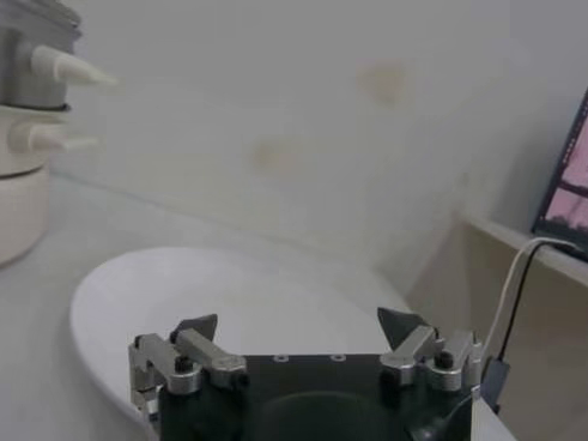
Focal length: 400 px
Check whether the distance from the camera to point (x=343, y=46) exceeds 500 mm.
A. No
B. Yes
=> B
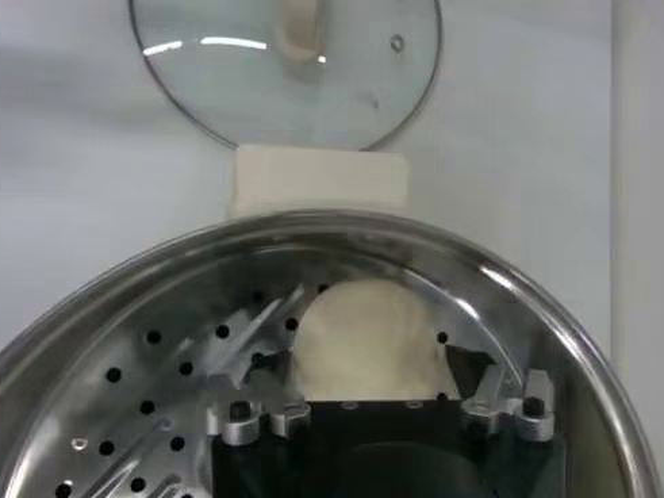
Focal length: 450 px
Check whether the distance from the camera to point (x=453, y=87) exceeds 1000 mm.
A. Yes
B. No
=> B
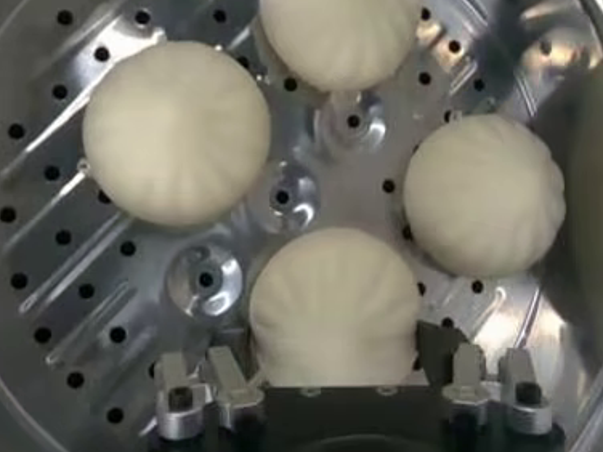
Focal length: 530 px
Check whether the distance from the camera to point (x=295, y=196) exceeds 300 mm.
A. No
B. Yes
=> A
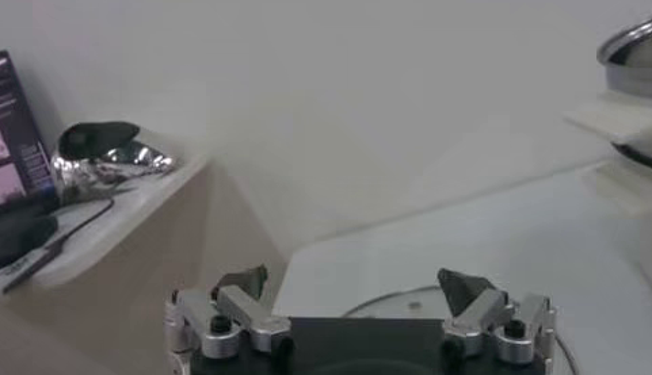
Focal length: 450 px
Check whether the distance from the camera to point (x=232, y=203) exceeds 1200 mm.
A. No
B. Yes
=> A
